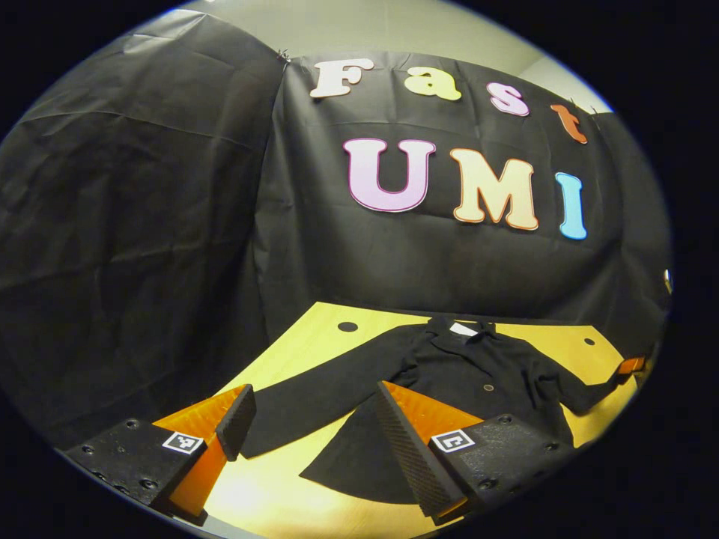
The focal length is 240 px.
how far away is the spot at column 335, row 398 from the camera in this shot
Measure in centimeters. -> approx. 30.3 cm
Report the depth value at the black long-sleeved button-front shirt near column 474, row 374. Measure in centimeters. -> approx. 36.0 cm
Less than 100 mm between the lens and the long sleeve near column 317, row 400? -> no
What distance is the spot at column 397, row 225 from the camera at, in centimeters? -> approx. 76.3 cm
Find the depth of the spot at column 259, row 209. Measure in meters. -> approx. 0.831 m
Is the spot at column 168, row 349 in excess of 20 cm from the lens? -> yes
